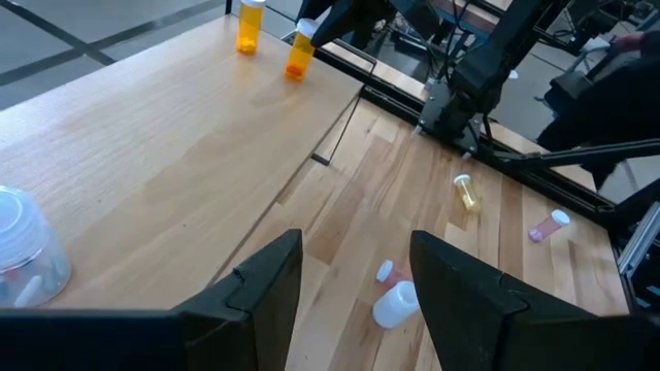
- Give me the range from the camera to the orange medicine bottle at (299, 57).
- 0.356 m
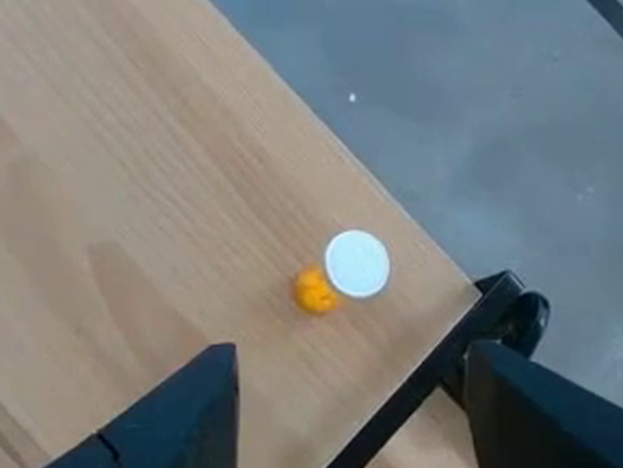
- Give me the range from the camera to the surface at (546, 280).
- 1.516 m
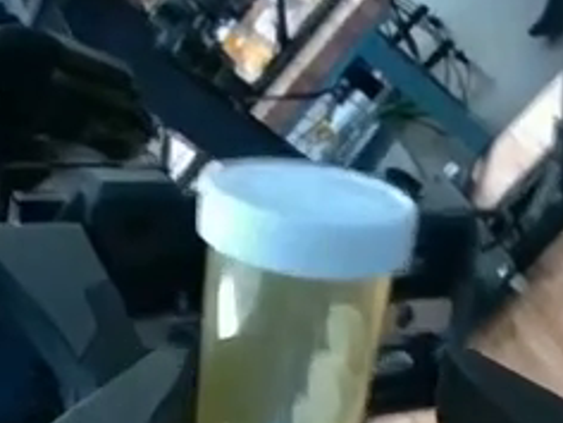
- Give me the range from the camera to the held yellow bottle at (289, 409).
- 0.100 m
